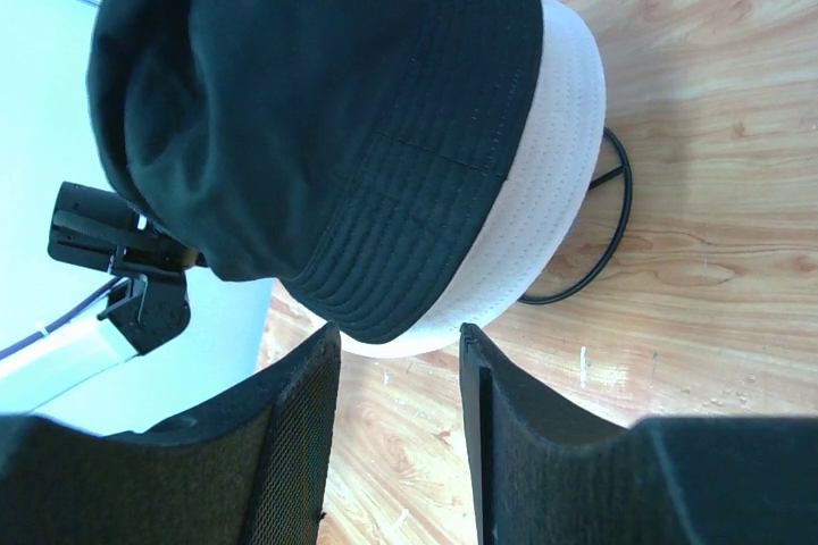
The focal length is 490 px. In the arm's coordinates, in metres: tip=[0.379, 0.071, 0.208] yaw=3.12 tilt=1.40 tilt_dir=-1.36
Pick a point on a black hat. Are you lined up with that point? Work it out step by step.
Black hat: pixel (307, 122)
Where the gripper would land if lowered vertically: (705, 395)
Error right in the image: about -0.026 m
Error up in the image: about 0.084 m
Image right, in the arm's axes = (cos(yaw), sin(yaw)) = (cos(3.12), sin(3.12)) = (-1.000, 0.022)
Image up, in the arm's axes = (-sin(yaw), cos(yaw)) = (-0.022, -1.000)
Move = error right * image right + error up * image up = -0.026 * (-1.000, 0.022) + 0.084 * (-0.022, -1.000) = (0.024, -0.085) m
New position = tip + move = (0.379, 0.071) + (0.024, -0.085) = (0.403, -0.014) m
Length of the move = sqrt(0.024^2 + (-0.085)^2) = 0.088 m
Lined up (within 0.02 m)? 0.088 >= 0.02, so no
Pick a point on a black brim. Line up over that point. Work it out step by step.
Black brim: pixel (441, 147)
Where the gripper would land if lowered vertically: (705, 395)
Error right in the image: about -0.001 m
Error up in the image: about 0.077 m
Image right, in the arm's axes = (cos(yaw), sin(yaw)) = (cos(3.12), sin(3.12)) = (-1.000, 0.022)
Image up, in the arm's axes = (-sin(yaw), cos(yaw)) = (-0.022, -1.000)
Move = error right * image right + error up * image up = -0.001 * (-1.000, 0.022) + 0.077 * (-0.022, -1.000) = (-0.001, -0.077) m
New position = tip + move = (0.379, 0.071) + (-0.001, -0.077) = (0.378, -0.006) m
Length of the move = sqrt((-0.001)^2 + (-0.077)^2) = 0.077 m
Lined up to begin with (within 0.02 m)? 0.077 >= 0.02, so no
